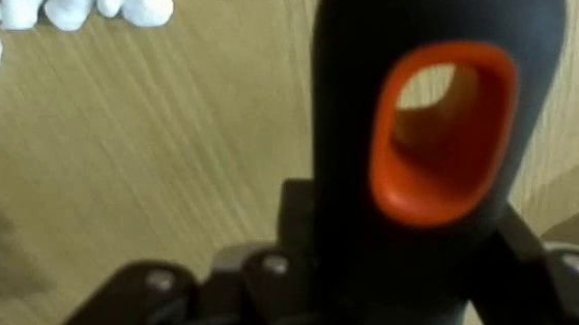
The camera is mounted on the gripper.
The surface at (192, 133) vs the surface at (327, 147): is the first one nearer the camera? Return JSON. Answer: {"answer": false}
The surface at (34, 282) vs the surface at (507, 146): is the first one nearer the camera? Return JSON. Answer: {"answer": false}
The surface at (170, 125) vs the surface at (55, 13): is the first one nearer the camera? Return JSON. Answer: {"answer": false}
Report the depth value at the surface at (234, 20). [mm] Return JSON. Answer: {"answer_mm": 350}
